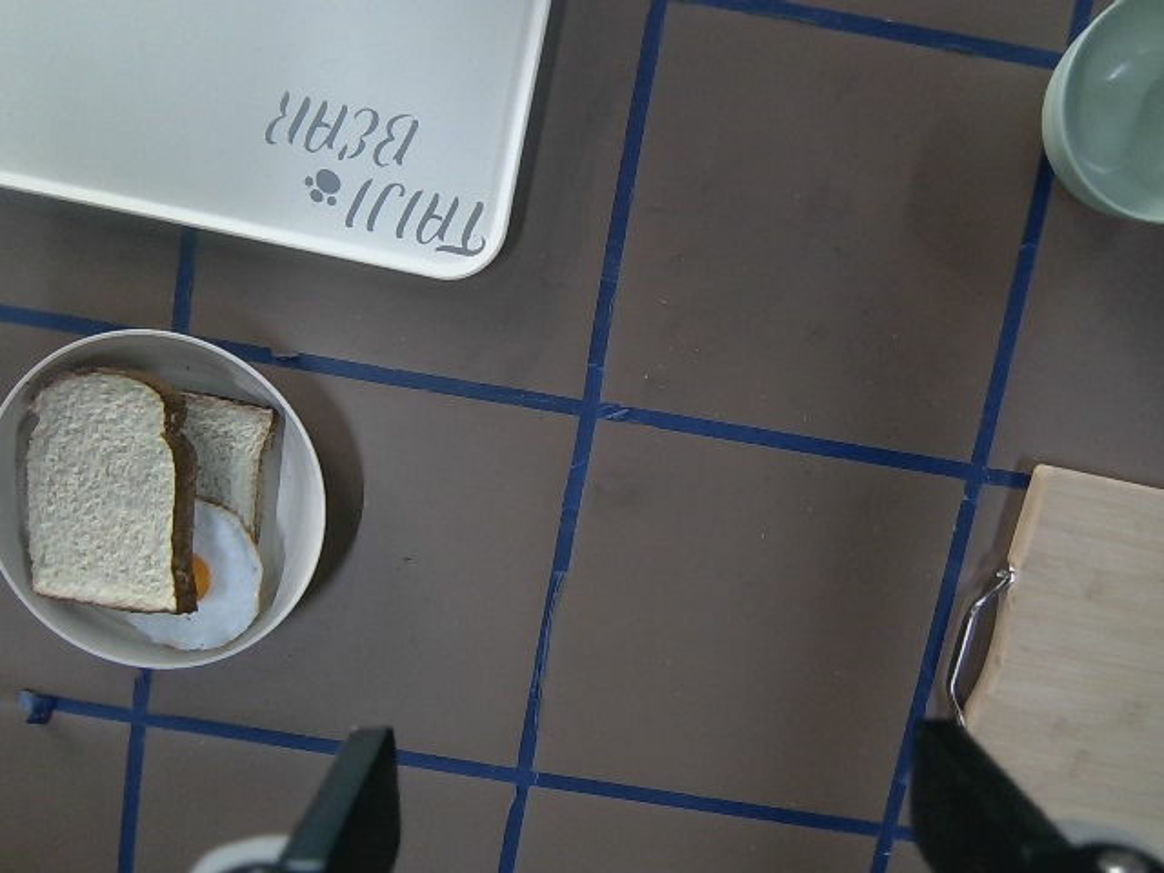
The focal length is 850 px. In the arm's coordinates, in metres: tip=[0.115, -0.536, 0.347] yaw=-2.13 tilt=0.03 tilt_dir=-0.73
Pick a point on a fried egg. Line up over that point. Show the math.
Fried egg: pixel (228, 568)
Where the gripper would land: (604, 483)
Gap right in the picture ≈ -0.222 m
Gap up in the picture ≈ -0.043 m
Picture right, in the arm's axes = (cos(yaw), sin(yaw)) = (cos(-2.13), sin(-2.13)) = (-0.531, -0.848)
Picture up, in the arm's axes = (-sin(yaw), cos(yaw)) = (0.848, -0.531)
Move = gap right * picture right + gap up * picture up = -0.222 * (-0.531, -0.848) + (-0.043) * (0.848, -0.531) = (0.081, 0.211) m
Goal = tip + move = (0.115, -0.536) + (0.081, 0.211) = (0.196, -0.325) m
Distance to move = sqrt(0.081^2 + 0.211^2) = 0.226 m
Lined up to begin with (within 0.02 m)? 0.226 >= 0.02, so no
